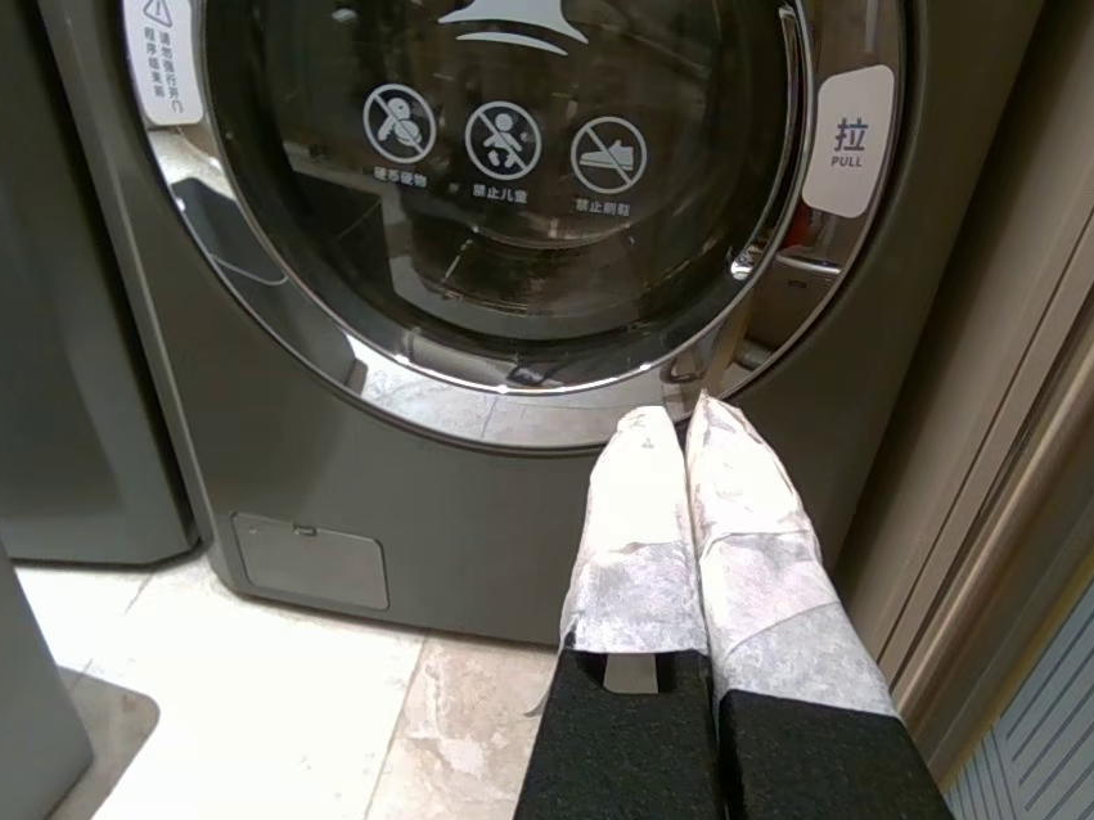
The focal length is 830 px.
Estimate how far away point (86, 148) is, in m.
0.649
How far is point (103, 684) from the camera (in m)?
0.842
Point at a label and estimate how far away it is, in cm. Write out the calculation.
Pixel: (858, 94)
Edge pixels: (838, 214), (862, 68)
Size in pixels = √((862 − 838)² + (214 − 68)²) = 148 px
Physical size ≈ 9.6 cm
Distance = focal length × physical size ÷ size in pixels = 830 × 9.6 ÷ 148 = 53.8 cm
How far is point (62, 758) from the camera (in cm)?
72.5
